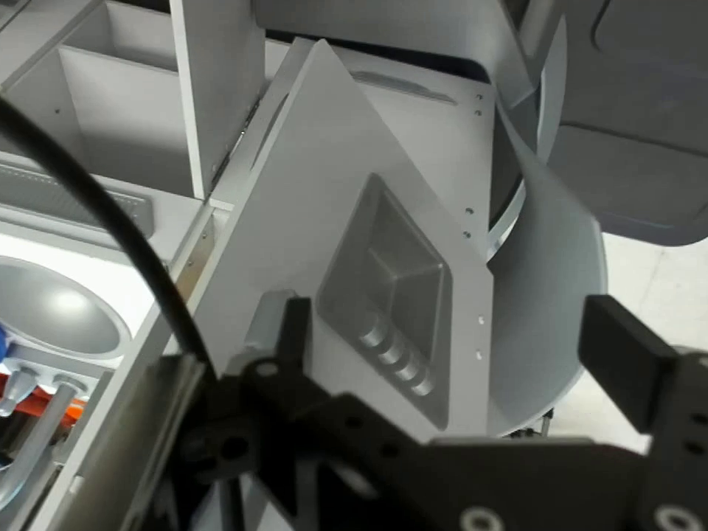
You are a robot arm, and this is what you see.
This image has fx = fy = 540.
Q1. I'd like to know the distance between the spot at column 172, row 107 and the spot at column 8, row 394. (in inches)
A1. 14.2 inches.

Q2. I'd like to know the distance between the spot at column 60, row 317 and the spot at column 231, row 389. (in inches)
A2. 19.9 inches.

Q3. I'd like to know the distance between the spot at column 684, row 481 and the spot at column 592, row 483. (in inches)
A3. 0.6 inches.

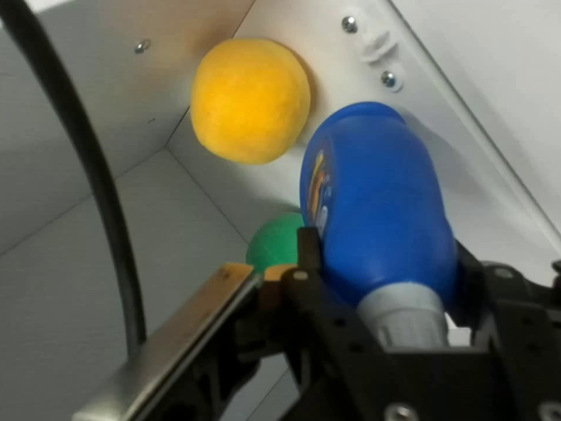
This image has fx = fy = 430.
Q4. I'd like to know the distance between the blue bottle at column 377, row 193 and the orange ball at column 250, row 100. (in inches)
A4. 4.1 inches.

Q5. I'd like to know the distance between the spot at column 42, row 101 and the spot at column 432, row 283. (in inches)
A5. 6.2 inches.

Q6. I'd like to know the distance between the spot at column 117, row 21 and the spot at column 430, row 396. (in inches)
A6. 6.1 inches.

